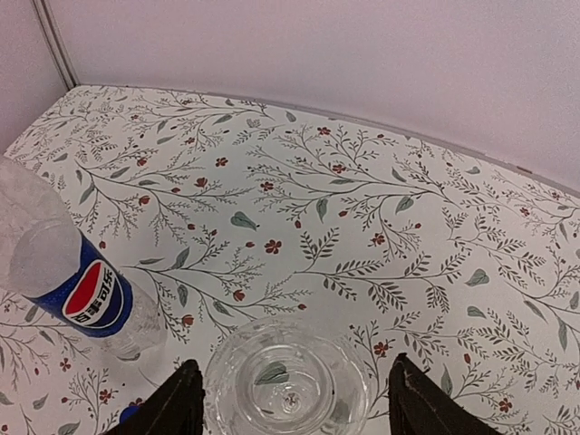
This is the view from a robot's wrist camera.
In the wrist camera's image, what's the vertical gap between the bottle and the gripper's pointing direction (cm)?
1.3 centimetres up
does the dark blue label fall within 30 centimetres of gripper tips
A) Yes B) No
A
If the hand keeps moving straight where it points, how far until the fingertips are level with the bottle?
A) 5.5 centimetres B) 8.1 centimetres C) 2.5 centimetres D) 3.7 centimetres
D
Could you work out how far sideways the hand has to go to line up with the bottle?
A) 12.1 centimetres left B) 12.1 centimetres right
A
